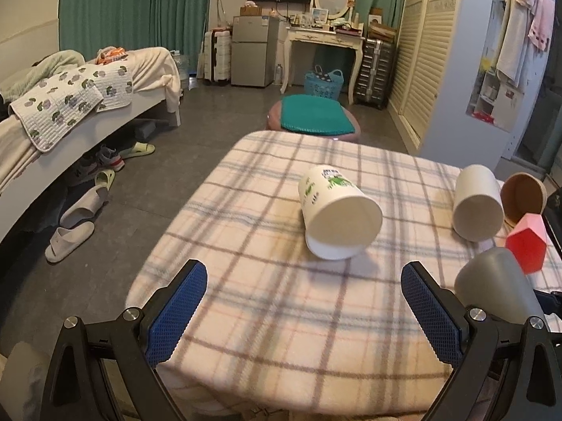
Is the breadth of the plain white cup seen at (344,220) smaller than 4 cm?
no
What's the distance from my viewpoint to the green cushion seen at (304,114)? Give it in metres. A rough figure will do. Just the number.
0.63
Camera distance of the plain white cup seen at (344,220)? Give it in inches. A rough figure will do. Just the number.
8
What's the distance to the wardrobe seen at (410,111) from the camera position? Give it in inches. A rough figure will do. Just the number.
67
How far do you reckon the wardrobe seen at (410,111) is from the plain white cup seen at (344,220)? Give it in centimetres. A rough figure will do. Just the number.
183
